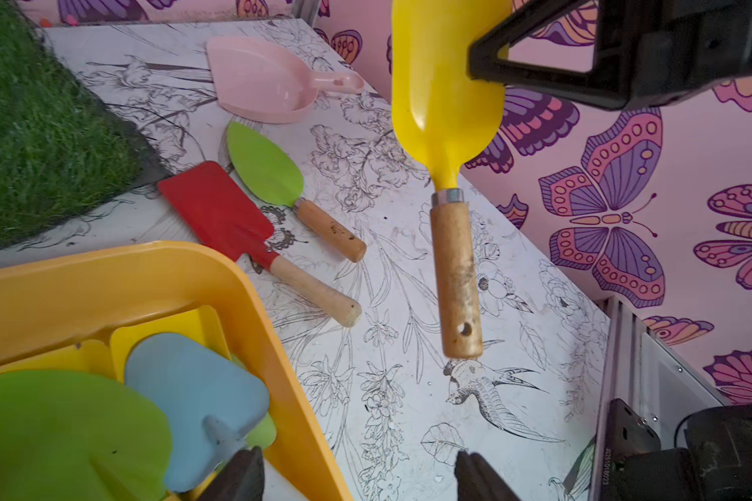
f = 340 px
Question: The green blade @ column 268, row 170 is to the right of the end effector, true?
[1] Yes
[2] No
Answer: 2

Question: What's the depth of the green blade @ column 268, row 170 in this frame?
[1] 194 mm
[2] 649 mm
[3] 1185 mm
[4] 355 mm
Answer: 4

